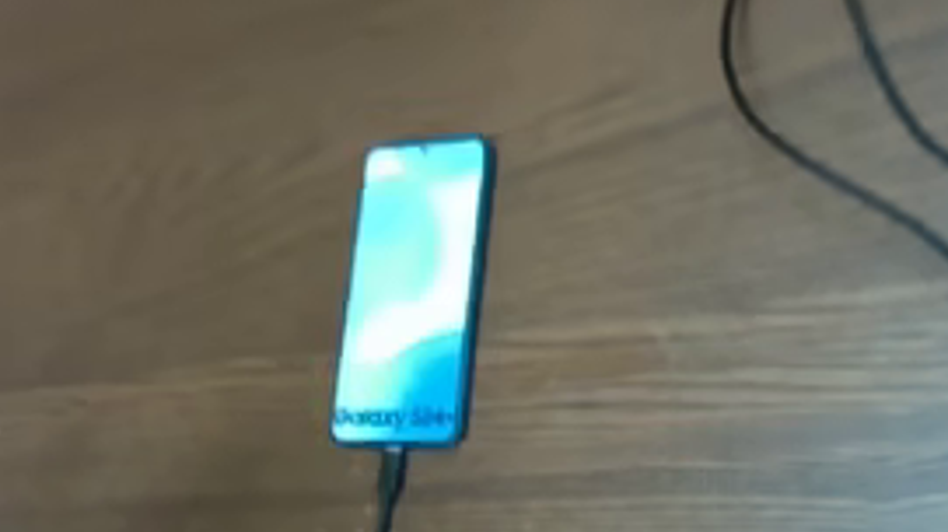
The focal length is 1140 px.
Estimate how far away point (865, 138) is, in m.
0.51
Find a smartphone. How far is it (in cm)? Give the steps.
Pixel: (428, 180)
Opposite edges: (396, 444), (430, 142)
Apparent span = sqrt((430 - 396)^2 + (444 - 142)^2) = 304 px
Physical span: about 15.7 cm
Distance = focal length * physical span / apparent span = 1140 * 15.7 / 304 = 58.9 cm
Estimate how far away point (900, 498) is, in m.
0.47
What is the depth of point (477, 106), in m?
0.59
